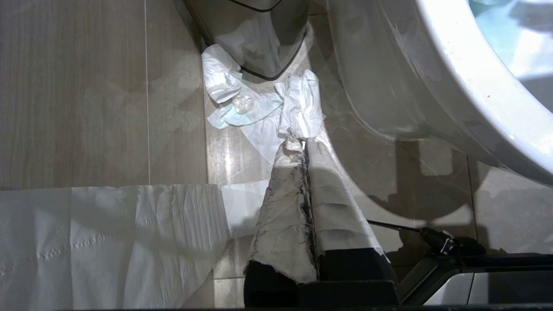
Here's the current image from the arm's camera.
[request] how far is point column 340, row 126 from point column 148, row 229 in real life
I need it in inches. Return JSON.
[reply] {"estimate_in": 21.7}
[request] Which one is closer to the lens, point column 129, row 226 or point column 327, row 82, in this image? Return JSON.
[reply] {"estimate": "point column 129, row 226"}
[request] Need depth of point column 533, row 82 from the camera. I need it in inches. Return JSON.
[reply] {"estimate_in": 14.6}
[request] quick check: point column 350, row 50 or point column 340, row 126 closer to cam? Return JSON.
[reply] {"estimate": "point column 350, row 50"}
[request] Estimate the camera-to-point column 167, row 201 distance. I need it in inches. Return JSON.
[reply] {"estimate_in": 8.8}
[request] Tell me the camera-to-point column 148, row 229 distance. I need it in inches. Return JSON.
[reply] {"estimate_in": 7.2}
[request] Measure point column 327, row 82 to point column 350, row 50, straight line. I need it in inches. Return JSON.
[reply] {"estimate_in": 4.3}
